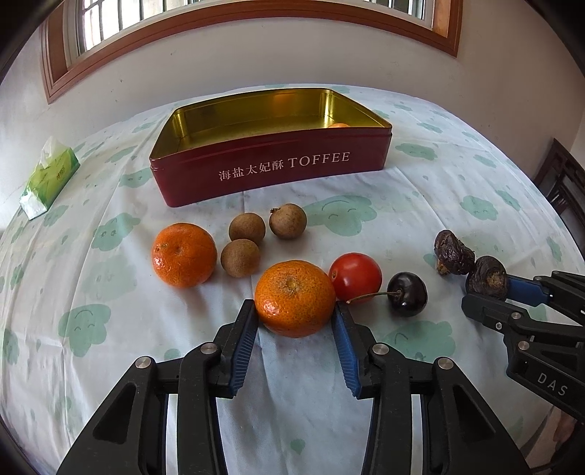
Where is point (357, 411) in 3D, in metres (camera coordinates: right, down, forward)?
(0.033, 0.086, 0.091)

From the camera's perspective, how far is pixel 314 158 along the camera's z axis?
0.190m

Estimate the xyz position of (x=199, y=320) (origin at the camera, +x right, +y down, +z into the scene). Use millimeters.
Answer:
(-57, 44, 122)

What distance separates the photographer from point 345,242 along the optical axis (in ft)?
0.527

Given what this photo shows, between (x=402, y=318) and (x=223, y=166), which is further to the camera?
(x=223, y=166)

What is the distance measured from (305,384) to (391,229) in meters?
0.131

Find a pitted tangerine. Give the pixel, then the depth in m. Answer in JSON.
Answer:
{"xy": [294, 301], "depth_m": 0.101}

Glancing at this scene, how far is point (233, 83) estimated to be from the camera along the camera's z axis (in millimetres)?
522

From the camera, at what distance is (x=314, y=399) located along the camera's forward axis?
97 millimetres

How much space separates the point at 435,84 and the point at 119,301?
1032 millimetres

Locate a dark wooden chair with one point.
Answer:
(563,178)

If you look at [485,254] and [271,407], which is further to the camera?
[485,254]

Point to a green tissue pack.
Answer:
[49,178]

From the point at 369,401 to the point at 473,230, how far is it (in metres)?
0.188

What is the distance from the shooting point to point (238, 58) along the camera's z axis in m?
0.463

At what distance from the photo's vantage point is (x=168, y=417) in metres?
0.083

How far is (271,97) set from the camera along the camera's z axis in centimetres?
27.5

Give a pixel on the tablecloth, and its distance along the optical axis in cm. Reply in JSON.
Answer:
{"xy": [109, 292], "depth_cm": 12.9}

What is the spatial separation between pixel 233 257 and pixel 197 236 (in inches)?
0.97

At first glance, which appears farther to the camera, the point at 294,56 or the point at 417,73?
the point at 417,73

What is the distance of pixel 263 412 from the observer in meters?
0.091

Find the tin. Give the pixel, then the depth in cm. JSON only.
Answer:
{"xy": [271, 164], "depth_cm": 18.3}

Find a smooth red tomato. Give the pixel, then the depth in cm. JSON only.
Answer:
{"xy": [354, 275], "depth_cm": 11.5}
